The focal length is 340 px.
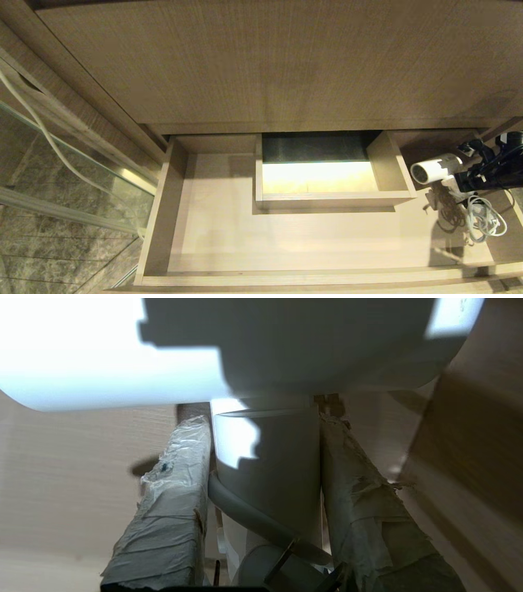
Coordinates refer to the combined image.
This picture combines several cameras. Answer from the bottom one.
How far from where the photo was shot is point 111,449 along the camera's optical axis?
0.192 meters

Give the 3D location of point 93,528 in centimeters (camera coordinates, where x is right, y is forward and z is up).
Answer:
(-11.3, 21.6, -5.6)

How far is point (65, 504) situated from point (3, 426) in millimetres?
60

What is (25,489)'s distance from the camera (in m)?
0.197

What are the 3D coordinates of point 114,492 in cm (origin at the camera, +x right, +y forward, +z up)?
(-9.3, 20.6, -3.0)

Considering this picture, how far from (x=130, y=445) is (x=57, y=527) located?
0.084m

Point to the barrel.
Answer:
(56, 335)

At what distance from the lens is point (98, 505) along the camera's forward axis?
209mm

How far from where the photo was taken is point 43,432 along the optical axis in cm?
18.3

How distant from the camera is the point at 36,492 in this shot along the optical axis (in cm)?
19.9

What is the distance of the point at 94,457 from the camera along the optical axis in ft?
0.636

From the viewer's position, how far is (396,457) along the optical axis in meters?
0.220

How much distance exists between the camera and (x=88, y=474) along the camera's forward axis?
198mm
